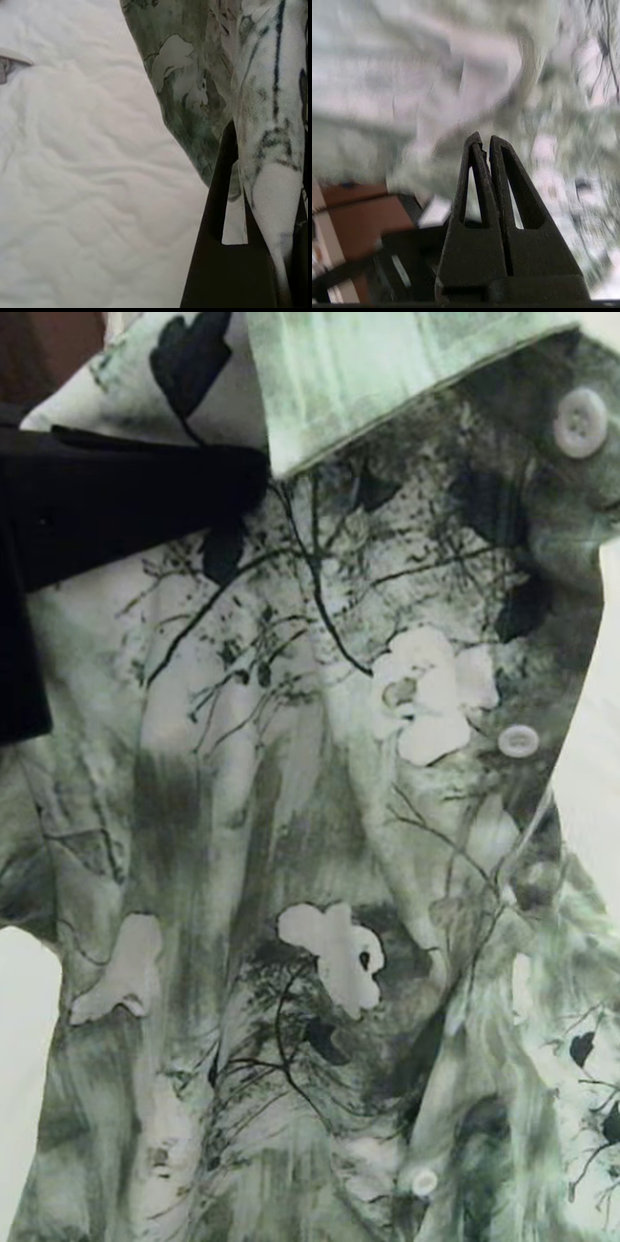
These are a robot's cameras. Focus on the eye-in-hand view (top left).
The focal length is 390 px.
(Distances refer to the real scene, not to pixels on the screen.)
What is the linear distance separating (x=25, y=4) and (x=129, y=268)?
2.087ft

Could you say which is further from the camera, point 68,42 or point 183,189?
point 68,42

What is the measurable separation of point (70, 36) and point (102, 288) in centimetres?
50.2

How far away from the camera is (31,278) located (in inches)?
20.49

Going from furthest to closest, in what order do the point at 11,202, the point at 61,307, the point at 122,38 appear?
the point at 122,38
the point at 11,202
the point at 61,307

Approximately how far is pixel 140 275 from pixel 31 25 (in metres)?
0.580

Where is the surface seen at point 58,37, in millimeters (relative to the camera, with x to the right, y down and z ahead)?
(-180, -225, 798)

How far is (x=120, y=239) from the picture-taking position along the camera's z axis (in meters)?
0.519

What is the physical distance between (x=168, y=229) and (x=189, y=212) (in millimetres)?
35

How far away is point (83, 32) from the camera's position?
788mm

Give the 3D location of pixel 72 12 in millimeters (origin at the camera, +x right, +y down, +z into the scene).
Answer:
(-160, -287, 831)

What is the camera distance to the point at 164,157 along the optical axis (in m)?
0.578

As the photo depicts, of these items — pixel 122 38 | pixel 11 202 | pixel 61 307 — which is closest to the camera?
pixel 61 307

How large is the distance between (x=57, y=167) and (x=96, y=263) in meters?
0.172

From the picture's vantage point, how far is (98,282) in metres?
0.495

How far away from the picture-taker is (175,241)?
49.4 cm

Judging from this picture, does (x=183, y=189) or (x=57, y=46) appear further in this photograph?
(x=57, y=46)

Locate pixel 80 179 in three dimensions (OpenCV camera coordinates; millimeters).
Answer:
(-102, 36, 593)

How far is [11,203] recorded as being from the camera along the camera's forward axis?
597 millimetres

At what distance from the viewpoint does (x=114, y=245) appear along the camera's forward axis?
0.517m

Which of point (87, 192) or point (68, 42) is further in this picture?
point (68, 42)

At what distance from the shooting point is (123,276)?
1.610 feet

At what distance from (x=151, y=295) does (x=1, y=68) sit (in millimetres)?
527
